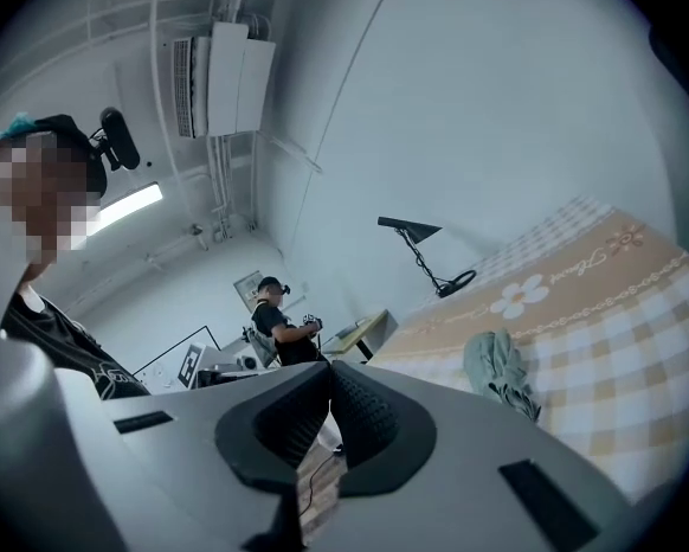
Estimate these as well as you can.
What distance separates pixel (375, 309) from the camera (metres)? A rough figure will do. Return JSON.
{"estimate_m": 1.8}

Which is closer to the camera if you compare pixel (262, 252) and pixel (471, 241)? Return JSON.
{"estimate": "pixel (471, 241)"}

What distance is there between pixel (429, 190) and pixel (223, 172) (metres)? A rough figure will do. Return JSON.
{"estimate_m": 2.1}

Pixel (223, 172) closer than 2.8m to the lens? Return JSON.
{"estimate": true}

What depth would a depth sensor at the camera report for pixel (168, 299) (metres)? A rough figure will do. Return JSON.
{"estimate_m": 1.9}

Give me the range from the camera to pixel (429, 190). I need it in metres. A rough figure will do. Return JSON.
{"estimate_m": 0.9}

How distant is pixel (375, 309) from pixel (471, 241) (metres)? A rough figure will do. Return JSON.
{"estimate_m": 1.1}

